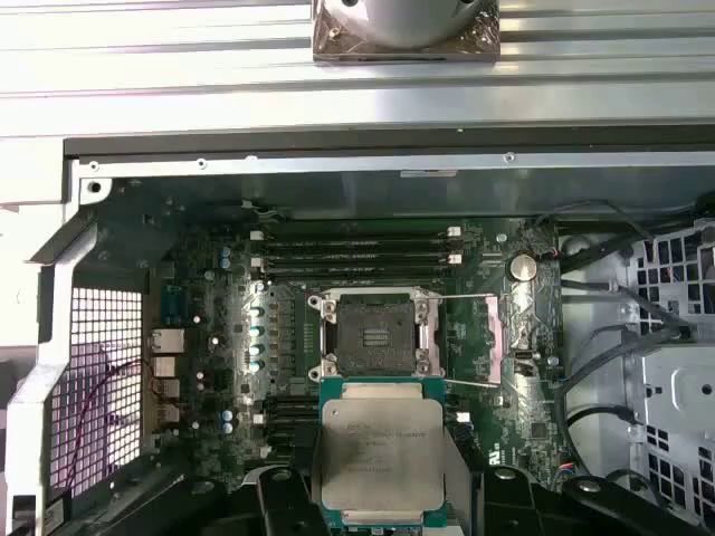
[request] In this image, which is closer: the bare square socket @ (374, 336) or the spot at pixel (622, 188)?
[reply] That's the spot at pixel (622, 188).
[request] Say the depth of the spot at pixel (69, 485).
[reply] The depth is 220 mm.
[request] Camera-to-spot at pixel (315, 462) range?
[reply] The camera is 140 mm from the spot at pixel (315, 462).
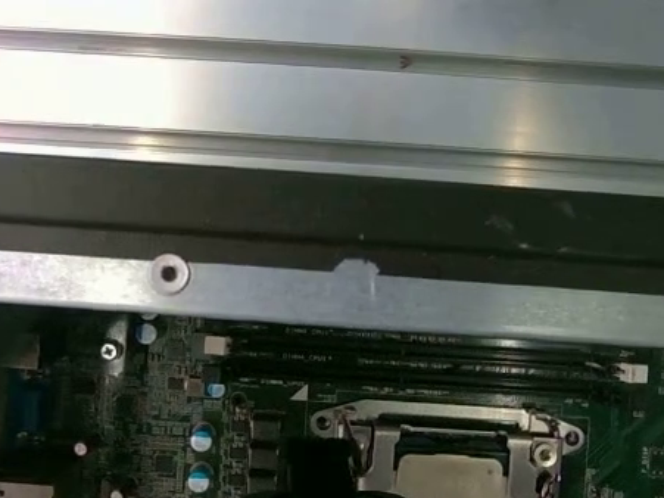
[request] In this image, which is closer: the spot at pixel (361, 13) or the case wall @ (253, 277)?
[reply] That's the case wall @ (253, 277).
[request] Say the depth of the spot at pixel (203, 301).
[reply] The depth is 71 mm.
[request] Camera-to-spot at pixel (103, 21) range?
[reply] The camera is 236 mm from the spot at pixel (103, 21).
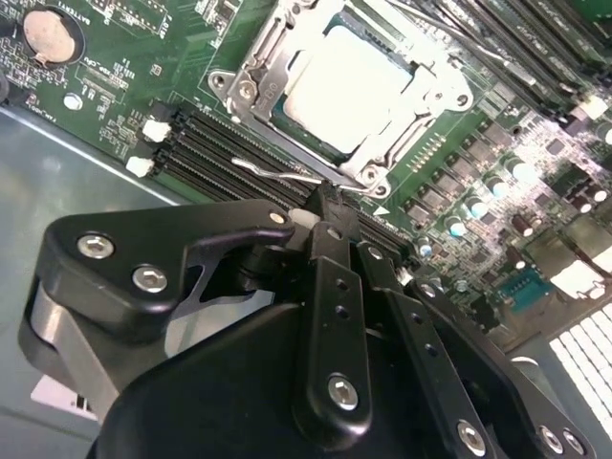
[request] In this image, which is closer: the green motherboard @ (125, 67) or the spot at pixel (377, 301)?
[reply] That's the spot at pixel (377, 301).
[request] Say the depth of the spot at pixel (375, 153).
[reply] The depth is 178 mm.
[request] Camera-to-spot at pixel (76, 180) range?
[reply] The camera is 170 mm from the spot at pixel (76, 180).
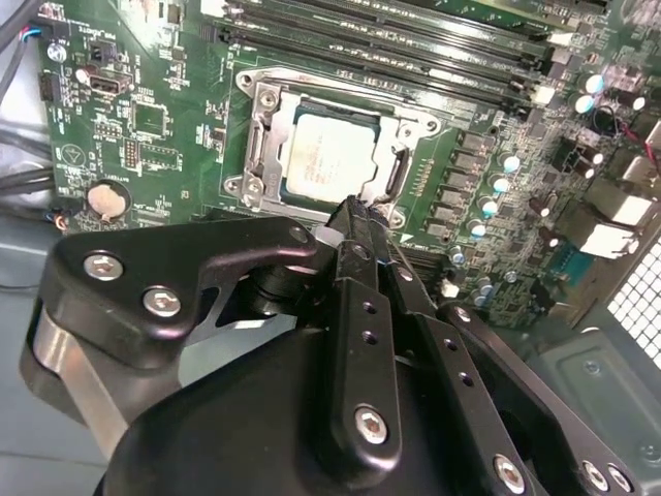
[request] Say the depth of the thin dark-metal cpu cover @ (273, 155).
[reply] The depth is 207 mm.
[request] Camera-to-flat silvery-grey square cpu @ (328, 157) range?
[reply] The camera is 207 mm from the flat silvery-grey square cpu @ (328, 157).
